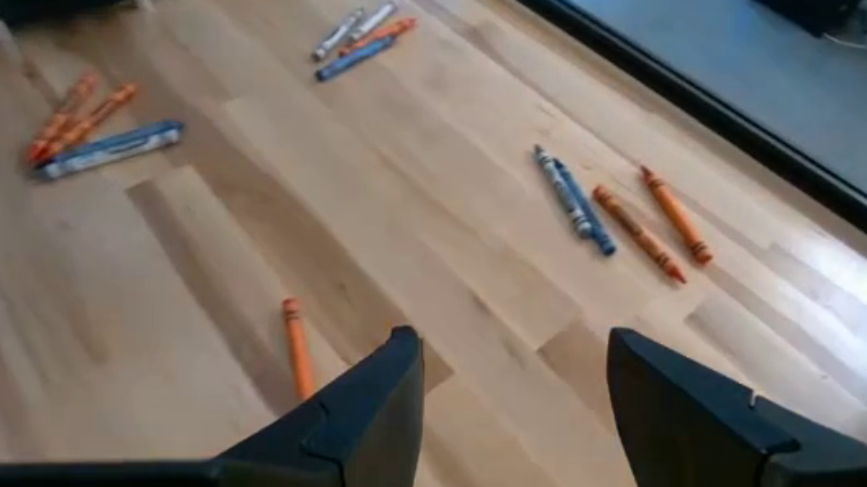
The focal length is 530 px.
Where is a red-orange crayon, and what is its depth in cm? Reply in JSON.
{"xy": [79, 92], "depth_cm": 38.4}
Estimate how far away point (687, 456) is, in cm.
7.4
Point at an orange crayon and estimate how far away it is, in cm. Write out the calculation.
Location: (644, 240)
Edge pixels: (595, 190), (686, 280)
Size in pixels = sqrt((686 - 595)^2 + (280 - 190)^2) = 128 px
True size ≈ 8.9 cm
Depth = focal length * true size / size in pixels = 530 * 8.9 / 128 = 36.9 cm
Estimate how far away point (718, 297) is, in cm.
34.8
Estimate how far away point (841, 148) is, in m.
1.98
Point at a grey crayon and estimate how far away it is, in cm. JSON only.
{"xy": [546, 159], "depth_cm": 39.9}
